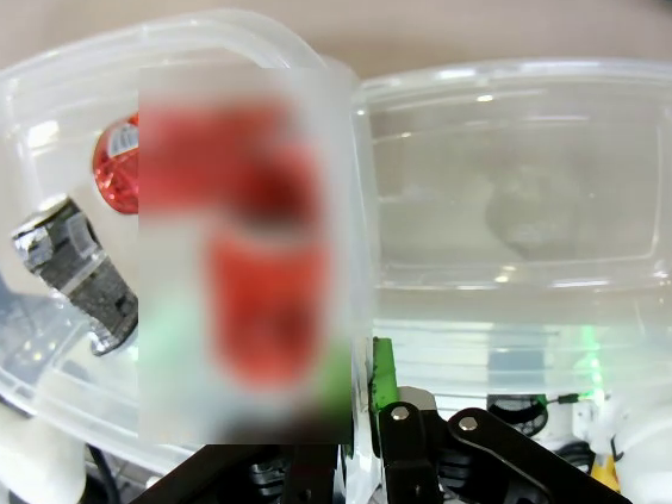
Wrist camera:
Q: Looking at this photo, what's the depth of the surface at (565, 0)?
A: Roughly 23.5 cm from the viewpoint.
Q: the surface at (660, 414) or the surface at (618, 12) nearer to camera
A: The surface at (618, 12) is closest.
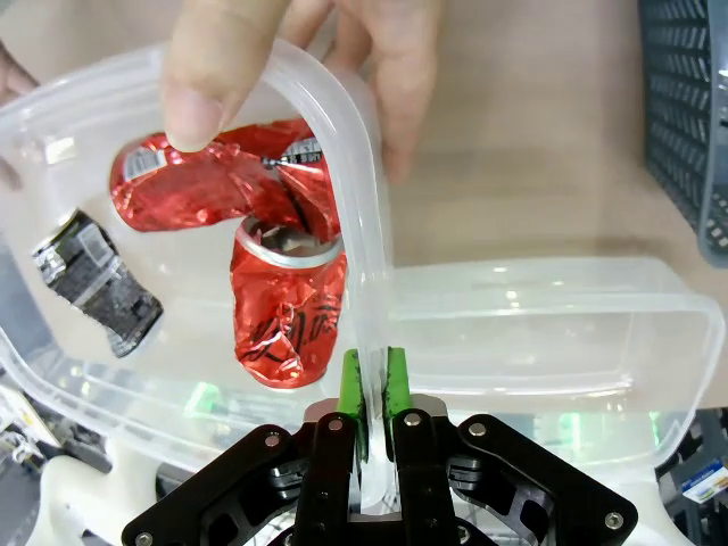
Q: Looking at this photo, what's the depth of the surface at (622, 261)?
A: Roughly 31.2 cm from the viewpoint.
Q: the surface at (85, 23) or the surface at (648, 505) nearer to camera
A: The surface at (85, 23) is closest.
